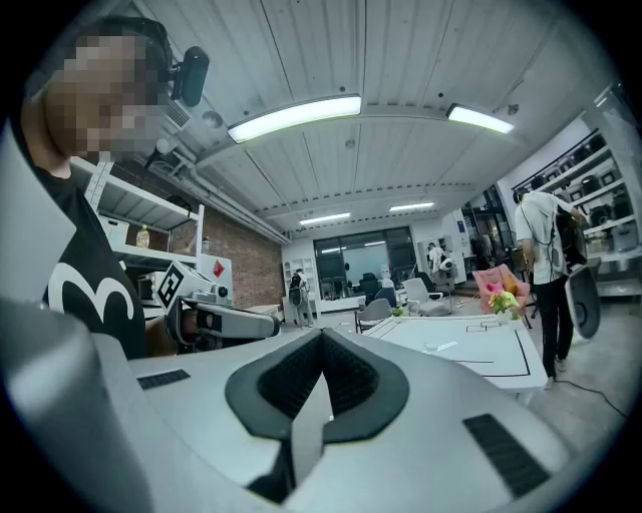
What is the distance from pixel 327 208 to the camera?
3.884 meters

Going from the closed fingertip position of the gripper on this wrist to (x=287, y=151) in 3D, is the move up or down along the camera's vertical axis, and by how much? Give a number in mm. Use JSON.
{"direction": "up", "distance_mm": 1536}

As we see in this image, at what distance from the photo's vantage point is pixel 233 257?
8.890 feet

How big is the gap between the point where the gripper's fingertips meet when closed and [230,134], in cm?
179.2

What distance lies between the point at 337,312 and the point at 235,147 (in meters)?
4.778

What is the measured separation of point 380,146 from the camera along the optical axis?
1.929 metres

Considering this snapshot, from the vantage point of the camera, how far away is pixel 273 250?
455.2 cm

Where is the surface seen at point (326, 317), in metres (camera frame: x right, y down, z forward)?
(0.135, 1.886, 4.366)

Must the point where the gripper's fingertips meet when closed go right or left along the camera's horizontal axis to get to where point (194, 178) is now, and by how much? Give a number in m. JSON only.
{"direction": "left", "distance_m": 1.666}

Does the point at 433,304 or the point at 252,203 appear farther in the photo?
the point at 252,203

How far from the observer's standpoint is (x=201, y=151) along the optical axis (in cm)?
148.6

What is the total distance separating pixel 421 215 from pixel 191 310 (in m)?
5.938

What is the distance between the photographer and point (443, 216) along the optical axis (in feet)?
14.517

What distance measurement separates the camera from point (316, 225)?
4.937 m

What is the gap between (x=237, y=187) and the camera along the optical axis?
2.450 m

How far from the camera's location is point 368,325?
191.8cm

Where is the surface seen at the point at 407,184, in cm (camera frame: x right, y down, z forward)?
(196.3, -160.8, 300.8)

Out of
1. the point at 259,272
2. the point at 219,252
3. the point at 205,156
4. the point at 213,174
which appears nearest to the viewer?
the point at 205,156

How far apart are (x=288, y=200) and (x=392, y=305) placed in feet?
9.797

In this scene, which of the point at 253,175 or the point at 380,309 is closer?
the point at 380,309

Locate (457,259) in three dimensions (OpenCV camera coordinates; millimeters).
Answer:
(4502, 137, 4011)

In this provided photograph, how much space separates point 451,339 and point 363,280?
122.65 inches

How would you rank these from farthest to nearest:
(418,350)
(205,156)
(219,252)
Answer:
1. (219,252)
2. (205,156)
3. (418,350)

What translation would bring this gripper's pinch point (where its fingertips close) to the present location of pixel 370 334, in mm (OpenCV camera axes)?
(289, 408, 688)

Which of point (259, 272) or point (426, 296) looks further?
point (259, 272)

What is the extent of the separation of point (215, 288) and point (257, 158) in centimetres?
238.9

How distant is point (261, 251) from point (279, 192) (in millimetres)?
1681
